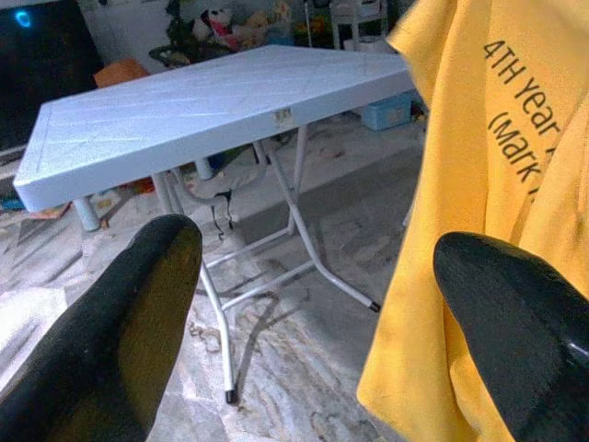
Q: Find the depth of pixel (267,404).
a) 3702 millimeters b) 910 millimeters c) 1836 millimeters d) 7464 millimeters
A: b
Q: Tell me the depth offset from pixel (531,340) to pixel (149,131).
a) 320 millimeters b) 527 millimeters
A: b
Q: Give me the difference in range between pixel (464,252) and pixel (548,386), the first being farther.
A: 27 millimeters
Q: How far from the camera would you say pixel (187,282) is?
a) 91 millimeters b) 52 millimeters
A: a
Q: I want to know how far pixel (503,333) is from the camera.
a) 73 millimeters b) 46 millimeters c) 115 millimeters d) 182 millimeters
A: a
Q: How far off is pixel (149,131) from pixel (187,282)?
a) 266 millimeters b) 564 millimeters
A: b
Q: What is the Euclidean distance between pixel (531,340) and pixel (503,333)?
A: 8 millimeters
